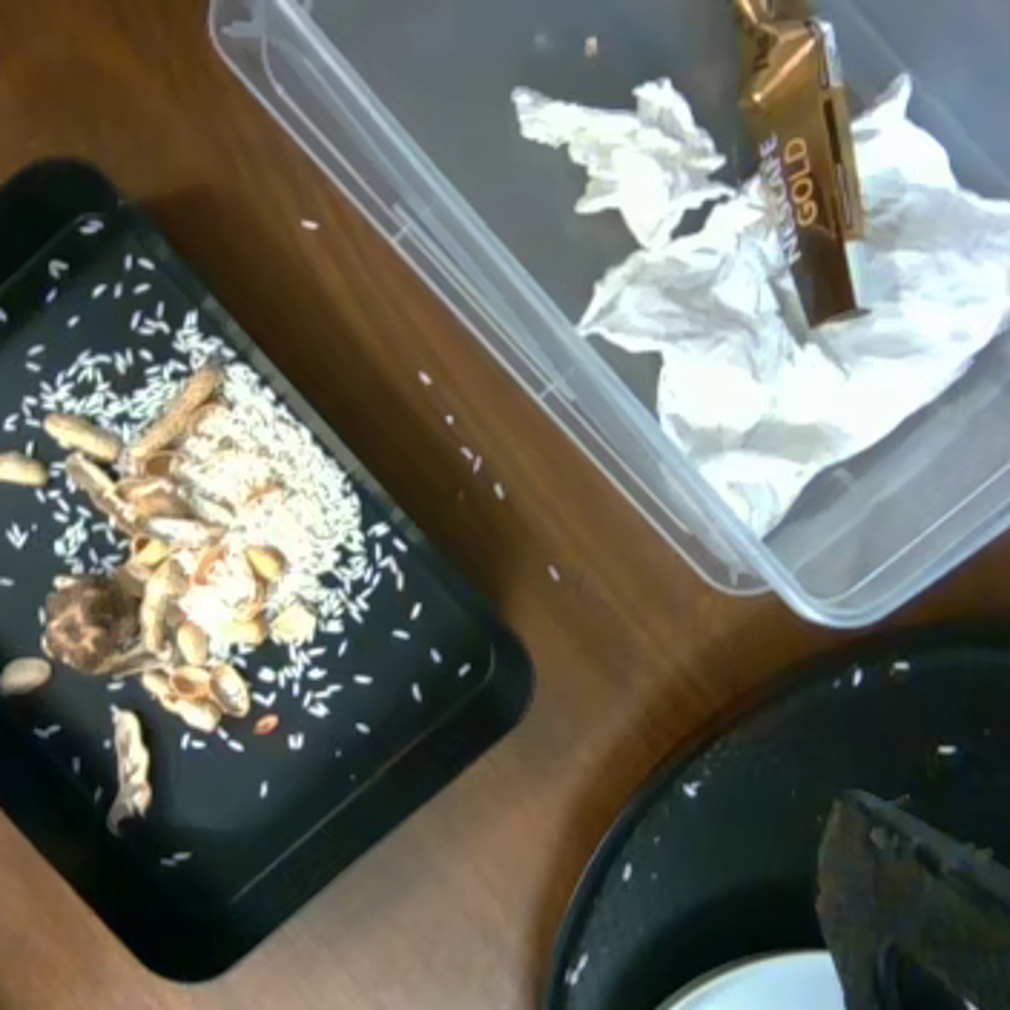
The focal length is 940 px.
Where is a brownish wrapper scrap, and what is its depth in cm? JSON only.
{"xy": [793, 96], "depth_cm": 33.4}
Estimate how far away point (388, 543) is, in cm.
37.3
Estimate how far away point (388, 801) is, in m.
0.369
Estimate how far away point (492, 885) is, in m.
0.384
